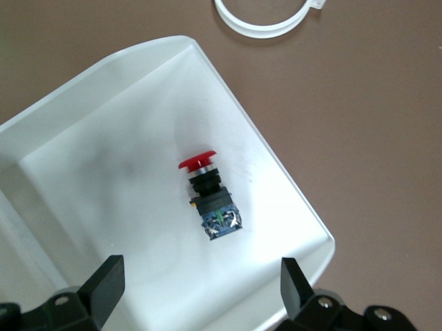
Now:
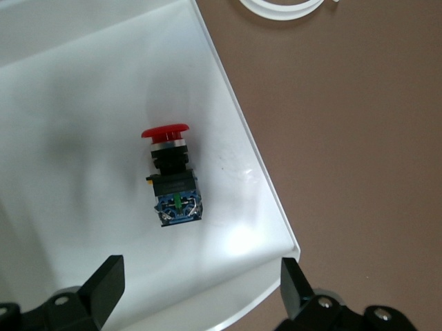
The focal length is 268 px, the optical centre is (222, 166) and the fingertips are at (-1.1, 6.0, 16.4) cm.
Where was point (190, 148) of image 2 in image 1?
[220, 169]
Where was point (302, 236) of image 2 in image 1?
[334, 227]
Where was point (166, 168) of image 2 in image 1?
[204, 190]
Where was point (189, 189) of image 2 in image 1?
[227, 204]
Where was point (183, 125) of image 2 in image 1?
[211, 152]
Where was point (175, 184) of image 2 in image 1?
[214, 202]
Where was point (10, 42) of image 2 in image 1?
[63, 115]
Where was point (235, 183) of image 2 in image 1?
[264, 190]
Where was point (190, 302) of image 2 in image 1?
[247, 302]
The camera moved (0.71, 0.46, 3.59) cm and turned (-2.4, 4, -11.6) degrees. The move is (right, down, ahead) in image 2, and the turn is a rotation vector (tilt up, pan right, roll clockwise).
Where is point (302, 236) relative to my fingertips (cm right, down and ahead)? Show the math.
In image 1: (334, 227)
Lens distortion: small
Corrected for the turn = (334, 227) rotated by (2.4, -4, 11.6) degrees = (299, 233)
Disparity in x = 299 − 302 = -3 px, too small to triangulate
Estimated depth ≈ 38.6 cm
Right of the camera = (x − centre x) × depth ÷ focal length = (302 − 222) × 38.6 ÷ 268 = 11.5 cm
Down from the camera = (y − centre y) × depth ÷ focal length = (236 − 166) × 38.6 ÷ 268 = 10.1 cm
From the fingertips = (right, down, depth) − fingertips = (11.5, 10.1, 38.6) − (-1.1, 6.0, 16.4) = (12.6, 4.1, 22.2) cm
Would closing now pinch that exact spot? no
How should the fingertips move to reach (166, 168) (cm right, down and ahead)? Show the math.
In image 1: (204, 190)
Lens distortion: small
Corrected for the turn = (204, 190) rotated by (2.4, -4, 11.6) degrees = (182, 173)
Disparity in x = 182 − 166 = 16 px
Pixels from centre = 182 − 222 = -40 px
Depth = (focal length × move right − pixels from centre × move ahead) ÷ disparity = (268 × 0.71 − (-40) × 3.59) ÷ 16 = (190.28 − (-143.6)) ÷ 16 = 333.88 ÷ 16 = 20.9 cm
Right of the camera = (x − centre x) × depth ÷ focal length = (166 − 222) × 20.9 ÷ 268 = -4.4 cm
Down from the camera = (y − centre y) × depth ÷ focal length = (168 − 166) × 20.9 ÷ 268 = 0.2 cm
From the fingertips = (right, down, depth) − fingertips = (-4.4, 0.2, 20.9) − (-1.1, 6.0, 16.4) = (-3.3, -5.8, 4.5) cm
Would closing now pinch that exact spot? no
